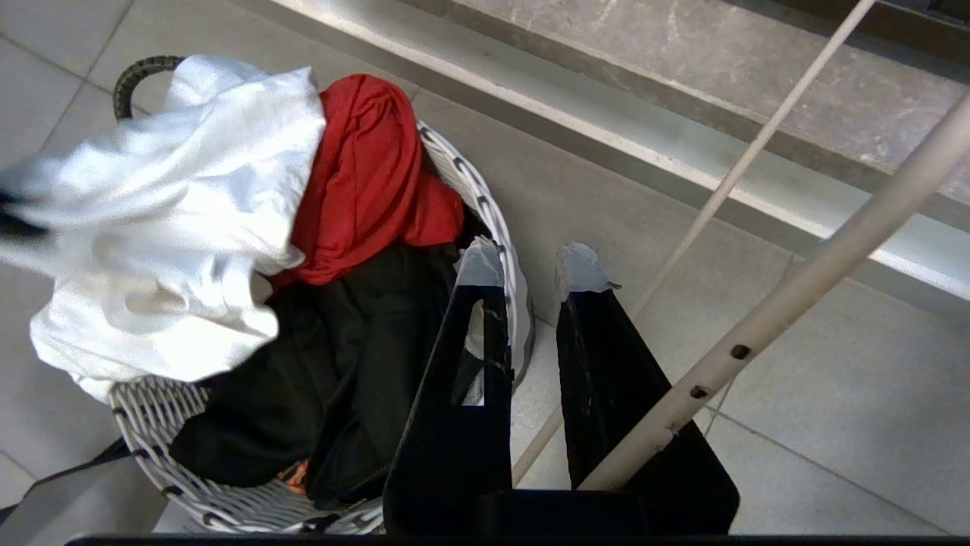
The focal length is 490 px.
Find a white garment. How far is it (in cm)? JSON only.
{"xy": [167, 203], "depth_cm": 33.0}
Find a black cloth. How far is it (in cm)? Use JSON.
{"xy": [311, 403], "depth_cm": 39.0}
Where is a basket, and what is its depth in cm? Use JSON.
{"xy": [153, 403], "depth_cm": 42.9}
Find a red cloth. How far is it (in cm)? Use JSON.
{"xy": [379, 202], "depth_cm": 37.2}
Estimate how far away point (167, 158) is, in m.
0.334
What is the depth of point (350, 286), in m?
0.402
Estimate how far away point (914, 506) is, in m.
0.590
